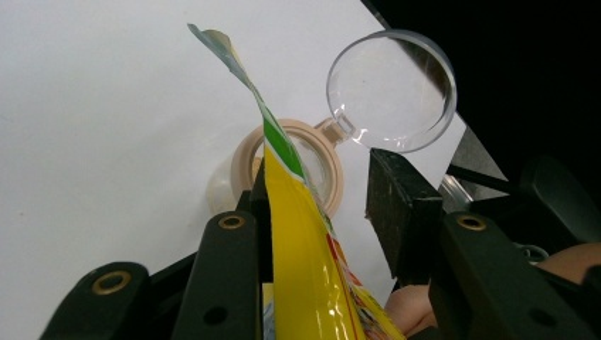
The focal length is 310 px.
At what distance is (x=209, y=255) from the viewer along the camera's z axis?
63mm

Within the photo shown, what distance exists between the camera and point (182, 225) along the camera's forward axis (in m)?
0.25

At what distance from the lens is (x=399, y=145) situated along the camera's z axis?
203mm

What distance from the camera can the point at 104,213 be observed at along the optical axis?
22.8cm

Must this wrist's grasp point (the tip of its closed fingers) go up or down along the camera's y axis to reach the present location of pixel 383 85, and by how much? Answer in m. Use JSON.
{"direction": "up", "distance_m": 0.056}

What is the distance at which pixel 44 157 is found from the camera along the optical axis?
219mm

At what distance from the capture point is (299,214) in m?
0.08

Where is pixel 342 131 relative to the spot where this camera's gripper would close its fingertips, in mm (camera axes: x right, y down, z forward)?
(20, -30, 111)

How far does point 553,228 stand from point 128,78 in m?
0.48

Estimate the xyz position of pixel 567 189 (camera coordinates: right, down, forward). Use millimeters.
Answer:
(327, 23, 374)

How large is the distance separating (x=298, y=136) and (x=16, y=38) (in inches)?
8.77

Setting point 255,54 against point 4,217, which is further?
point 255,54

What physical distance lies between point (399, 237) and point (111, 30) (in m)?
0.29

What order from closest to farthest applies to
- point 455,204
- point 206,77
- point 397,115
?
point 397,115
point 206,77
point 455,204

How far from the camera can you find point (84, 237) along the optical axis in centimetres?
21.9

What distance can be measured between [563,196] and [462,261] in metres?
0.41

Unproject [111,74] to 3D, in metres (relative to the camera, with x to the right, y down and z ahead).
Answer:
(-0.157, -0.079, 0.253)

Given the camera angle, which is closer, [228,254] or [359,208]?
[228,254]

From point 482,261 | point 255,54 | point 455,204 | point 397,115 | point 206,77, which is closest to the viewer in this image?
point 482,261

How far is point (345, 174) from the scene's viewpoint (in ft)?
1.12

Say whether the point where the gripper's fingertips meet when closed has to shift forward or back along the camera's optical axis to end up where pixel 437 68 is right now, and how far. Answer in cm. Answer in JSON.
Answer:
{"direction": "forward", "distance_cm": 5.9}

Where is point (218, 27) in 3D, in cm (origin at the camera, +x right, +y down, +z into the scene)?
(-8.3, -14.5, 31.2)

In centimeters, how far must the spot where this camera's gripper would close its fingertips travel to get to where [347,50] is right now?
10.2

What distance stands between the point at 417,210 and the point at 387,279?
288 millimetres

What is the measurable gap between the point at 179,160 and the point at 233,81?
0.10m

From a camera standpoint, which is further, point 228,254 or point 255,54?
point 255,54

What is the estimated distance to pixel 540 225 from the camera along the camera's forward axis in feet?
1.21
